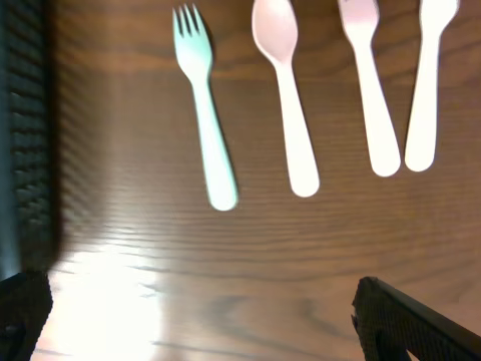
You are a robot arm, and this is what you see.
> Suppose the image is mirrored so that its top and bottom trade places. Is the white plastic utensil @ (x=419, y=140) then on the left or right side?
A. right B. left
A. right
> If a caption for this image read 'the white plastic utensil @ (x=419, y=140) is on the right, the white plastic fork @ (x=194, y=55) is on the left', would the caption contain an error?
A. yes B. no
B. no
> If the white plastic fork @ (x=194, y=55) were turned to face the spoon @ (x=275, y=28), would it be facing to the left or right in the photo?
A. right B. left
A. right
